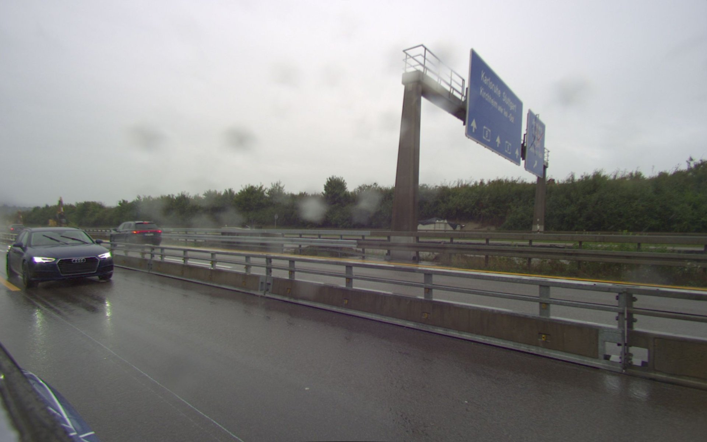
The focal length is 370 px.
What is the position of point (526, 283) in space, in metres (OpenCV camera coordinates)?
(4.21, 1.47, 8.67)

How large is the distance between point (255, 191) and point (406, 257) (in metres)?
54.1

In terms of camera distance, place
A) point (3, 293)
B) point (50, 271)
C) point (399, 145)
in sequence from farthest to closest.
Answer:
point (399, 145)
point (50, 271)
point (3, 293)

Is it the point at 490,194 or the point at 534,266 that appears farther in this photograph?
the point at 490,194

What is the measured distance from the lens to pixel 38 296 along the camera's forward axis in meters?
7.82

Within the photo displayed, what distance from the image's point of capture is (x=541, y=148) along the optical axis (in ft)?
95.8

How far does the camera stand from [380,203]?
46.8 meters

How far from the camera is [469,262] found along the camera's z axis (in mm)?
12494

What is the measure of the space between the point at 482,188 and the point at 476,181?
7.52 meters

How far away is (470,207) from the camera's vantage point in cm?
3996

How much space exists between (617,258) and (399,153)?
8.55 metres

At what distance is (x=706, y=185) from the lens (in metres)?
27.4

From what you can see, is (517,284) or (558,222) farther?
(558,222)

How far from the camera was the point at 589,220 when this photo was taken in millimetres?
31215

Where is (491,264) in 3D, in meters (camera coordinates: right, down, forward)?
(4.67, 1.41, 11.94)

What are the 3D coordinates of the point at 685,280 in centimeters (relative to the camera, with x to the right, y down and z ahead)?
(836, 147, 911)

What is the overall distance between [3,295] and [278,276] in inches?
236

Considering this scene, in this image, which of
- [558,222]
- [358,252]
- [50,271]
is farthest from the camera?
[558,222]

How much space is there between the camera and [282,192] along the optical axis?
6256cm

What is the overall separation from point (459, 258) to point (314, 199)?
44.5 metres

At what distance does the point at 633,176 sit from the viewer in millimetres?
35892

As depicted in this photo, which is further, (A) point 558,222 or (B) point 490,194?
(B) point 490,194

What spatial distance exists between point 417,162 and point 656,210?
24.8m
